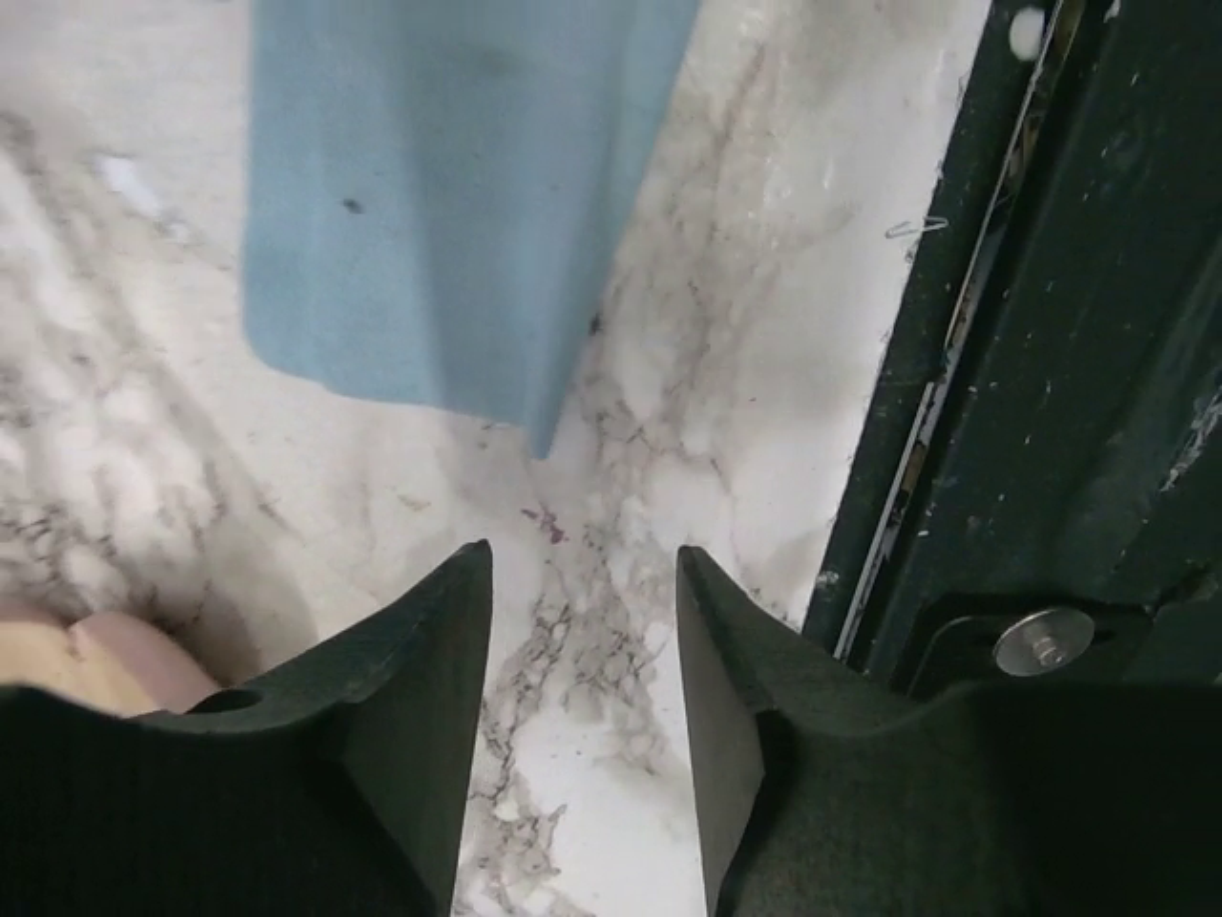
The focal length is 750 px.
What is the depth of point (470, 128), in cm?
13.5
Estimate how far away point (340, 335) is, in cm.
15.7
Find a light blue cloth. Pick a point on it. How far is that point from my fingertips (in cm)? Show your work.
Where the fingertips would meet: at (583, 562), depth ≈ 14.9 cm
Light blue cloth: at (451, 148), depth ≈ 13.7 cm
Ahead = object depth - fingertip depth = 13.7 - 14.9 = -1.2 cm
Right of the fingertips ≈ -2.4 cm
Down from the fingertips ≈ -7.7 cm
Distance = √(ahead² + right² + down²) = √((-1.2)² + (-2.4)² + (-7.7)²) = 8.2 cm
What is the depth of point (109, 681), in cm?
18.6
